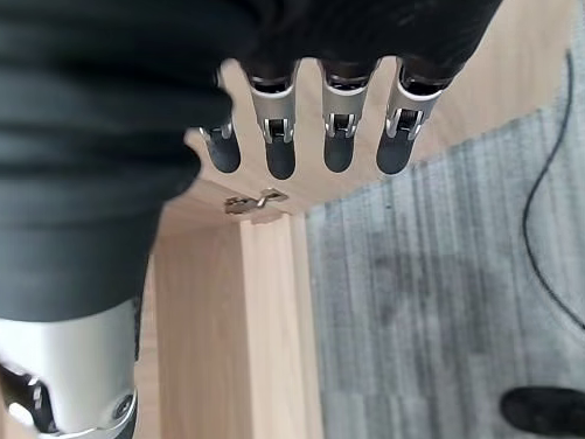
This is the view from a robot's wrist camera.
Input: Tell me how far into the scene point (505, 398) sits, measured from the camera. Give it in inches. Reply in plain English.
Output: In camera coordinates, point (505, 398) has a depth of 22.1 inches.
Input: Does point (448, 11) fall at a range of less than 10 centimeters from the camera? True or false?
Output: True
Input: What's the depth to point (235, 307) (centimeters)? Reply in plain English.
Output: The camera sees point (235, 307) at a depth of 68.6 centimeters.
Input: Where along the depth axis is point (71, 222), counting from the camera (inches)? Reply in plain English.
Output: The camera sees point (71, 222) at a depth of 2.0 inches.
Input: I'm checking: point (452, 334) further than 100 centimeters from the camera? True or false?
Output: False
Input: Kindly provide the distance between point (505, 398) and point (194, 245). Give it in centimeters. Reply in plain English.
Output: The 3D distance between point (505, 398) and point (194, 245) comes to 58.9 centimeters.
